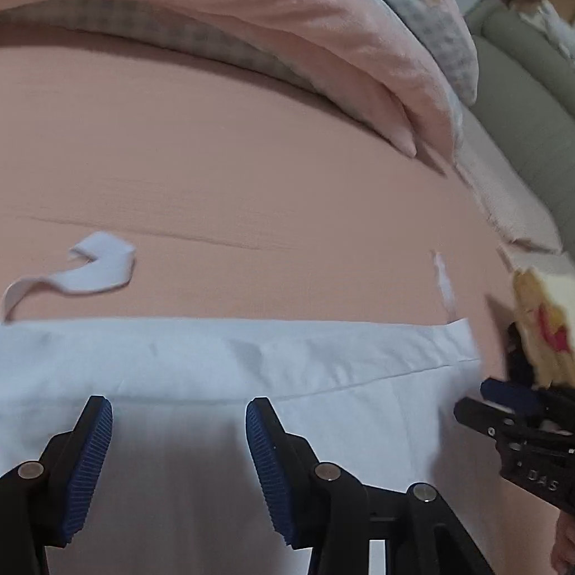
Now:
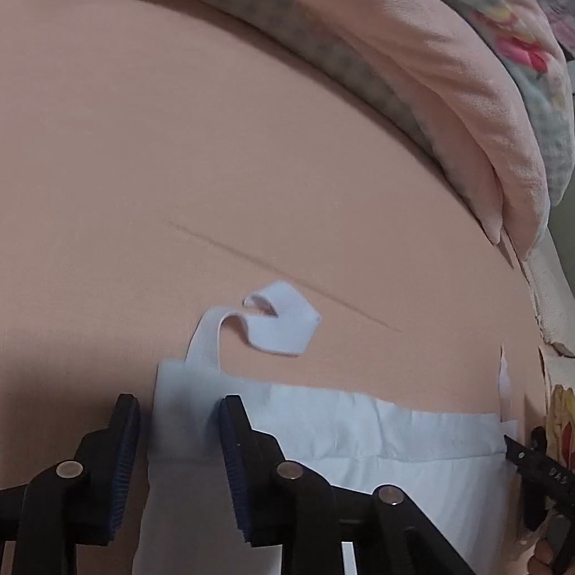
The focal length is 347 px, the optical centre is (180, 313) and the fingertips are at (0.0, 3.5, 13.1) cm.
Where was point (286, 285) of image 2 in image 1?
[103, 234]
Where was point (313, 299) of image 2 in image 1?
[136, 239]
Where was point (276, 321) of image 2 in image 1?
[91, 265]
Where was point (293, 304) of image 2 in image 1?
[108, 247]
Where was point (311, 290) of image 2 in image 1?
[138, 233]
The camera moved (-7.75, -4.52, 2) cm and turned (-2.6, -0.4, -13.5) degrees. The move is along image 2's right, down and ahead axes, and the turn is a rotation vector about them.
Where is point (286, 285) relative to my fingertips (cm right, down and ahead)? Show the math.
In image 1: (103, 234)
Lens distortion: small
Corrected for the turn = (103, 234) rotated by (2.6, 0.4, 13.5) degrees = (127, 202)
Shift in x = 127 - 286 = -159 px
Pixels from centre = 127 - 180 = -53 px
Depth = (focal length * move right - pixels from centre * move ahead) / shift = (347 * (-7.75) - (-53) * 2) / (-159) = (-2689.25 - (-106)) / (-159) = -2583.25 / (-159) = 16.2 cm
Right of the camera: about 5.2 cm
Down from the camera: about -1.3 cm
From the fingertips = (right, down, depth) - fingertips = (5.2, -1.3, 16.2) - (0.0, 3.5, 13.1) = (5.2, -4.8, 3.1) cm
Between the fingers? no
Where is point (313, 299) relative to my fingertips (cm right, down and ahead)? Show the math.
In image 1: (136, 239)
Lens distortion: small
Corrected for the turn = (136, 239) rotated by (2.6, 0.4, 13.5) degrees = (158, 214)
Shift in x = 158 - 313 = -155 px
Pixels from centre = 158 - 180 = -22 px
Depth = (focal length * move right - pixels from centre * move ahead) / shift = (347 * (-7.75) - (-22) * 2) / (-155) = (-2689.25 - (-44)) / (-155) = -2645.25 / (-155) = 17.1 cm
Right of the camera: about 7.0 cm
Down from the camera: about -0.7 cm
From the fingertips = (right, down, depth) - fingertips = (7.0, -0.7, 17.1) - (0.0, 3.5, 13.1) = (7.0, -4.2, 4.0) cm
Between the fingers? no
